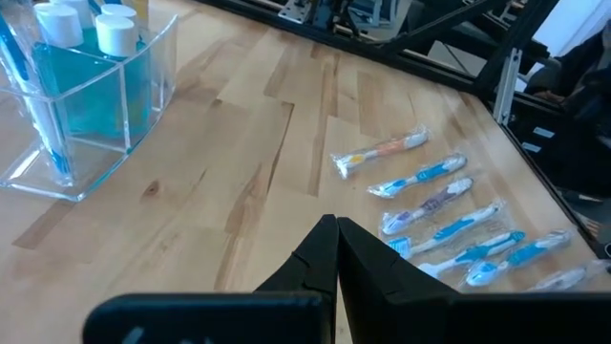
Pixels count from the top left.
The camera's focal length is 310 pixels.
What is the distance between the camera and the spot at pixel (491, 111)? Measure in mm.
576 millimeters.
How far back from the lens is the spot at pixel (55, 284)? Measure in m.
0.157 meters.
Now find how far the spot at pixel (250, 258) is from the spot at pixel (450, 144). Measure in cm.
32.7 centimeters.
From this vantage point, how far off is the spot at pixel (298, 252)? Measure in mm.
77 millimeters.
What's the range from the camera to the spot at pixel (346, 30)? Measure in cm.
58.8 centimeters.
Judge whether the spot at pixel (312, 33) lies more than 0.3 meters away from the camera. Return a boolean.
True
